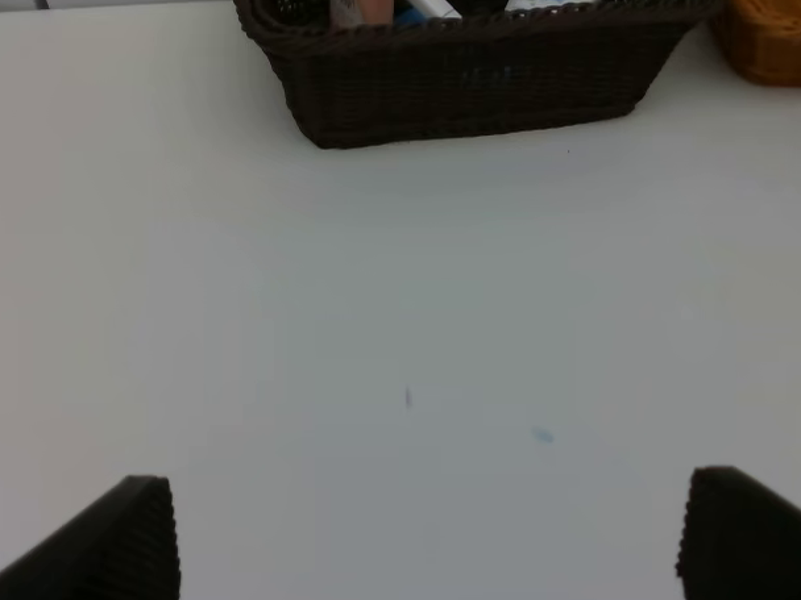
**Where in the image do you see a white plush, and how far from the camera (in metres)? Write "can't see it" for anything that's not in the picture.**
can't see it

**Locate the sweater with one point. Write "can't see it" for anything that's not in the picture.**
can't see it

**Where in the image can you see a dark basket? Write "can't see it" for anything that's not in the picture.**
<478, 75>

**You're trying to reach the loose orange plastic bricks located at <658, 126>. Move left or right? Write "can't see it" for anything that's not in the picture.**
can't see it

